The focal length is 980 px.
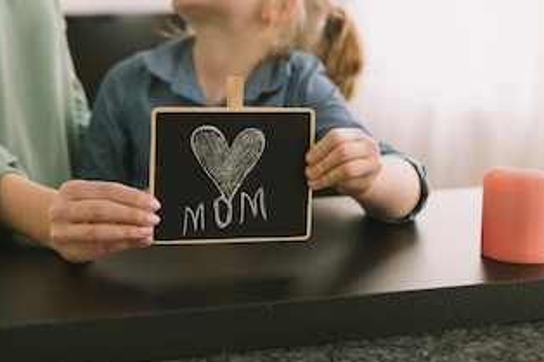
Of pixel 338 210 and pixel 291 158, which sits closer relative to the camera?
pixel 291 158

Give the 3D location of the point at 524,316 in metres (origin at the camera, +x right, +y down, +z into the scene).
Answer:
(0.24, 0.13, 0.96)

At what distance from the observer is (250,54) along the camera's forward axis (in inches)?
69.3

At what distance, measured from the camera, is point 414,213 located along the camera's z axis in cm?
124

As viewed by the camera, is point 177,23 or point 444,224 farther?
point 177,23

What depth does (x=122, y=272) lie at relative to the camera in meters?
0.93

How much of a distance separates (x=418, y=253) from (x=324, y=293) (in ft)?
0.69

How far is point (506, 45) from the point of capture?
3062mm

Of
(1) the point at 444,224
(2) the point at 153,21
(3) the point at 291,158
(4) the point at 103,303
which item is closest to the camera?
(4) the point at 103,303

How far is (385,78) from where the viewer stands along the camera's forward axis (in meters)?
3.38

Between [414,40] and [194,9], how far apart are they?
65.4 inches

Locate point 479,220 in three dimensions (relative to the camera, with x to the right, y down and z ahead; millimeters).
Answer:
(256, 49, 1254)

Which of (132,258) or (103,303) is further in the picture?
(132,258)

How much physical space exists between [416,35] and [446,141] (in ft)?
1.17

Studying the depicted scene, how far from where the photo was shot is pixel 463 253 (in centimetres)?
106

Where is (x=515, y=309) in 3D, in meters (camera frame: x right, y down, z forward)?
(0.23, 0.12, 0.95)

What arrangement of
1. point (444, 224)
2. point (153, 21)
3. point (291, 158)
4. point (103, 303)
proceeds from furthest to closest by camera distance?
point (153, 21), point (444, 224), point (291, 158), point (103, 303)

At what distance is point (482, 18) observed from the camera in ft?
10.1

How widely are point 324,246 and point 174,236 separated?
20cm

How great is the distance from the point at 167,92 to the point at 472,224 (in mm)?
703

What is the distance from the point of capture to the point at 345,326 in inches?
34.3

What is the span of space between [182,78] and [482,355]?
100 centimetres

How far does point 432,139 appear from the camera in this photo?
327 cm
